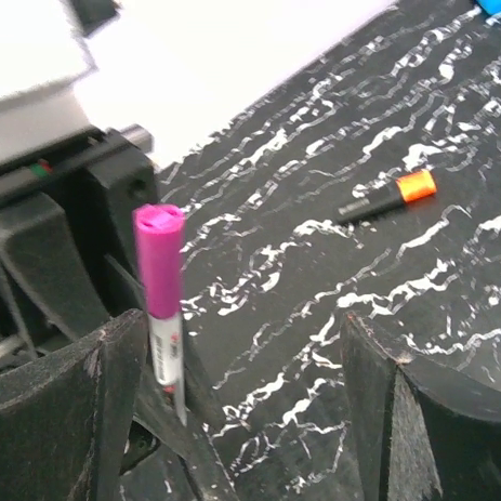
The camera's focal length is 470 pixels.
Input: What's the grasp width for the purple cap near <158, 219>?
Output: Approximately 1.2 cm
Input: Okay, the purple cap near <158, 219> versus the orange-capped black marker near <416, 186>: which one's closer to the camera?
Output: The purple cap
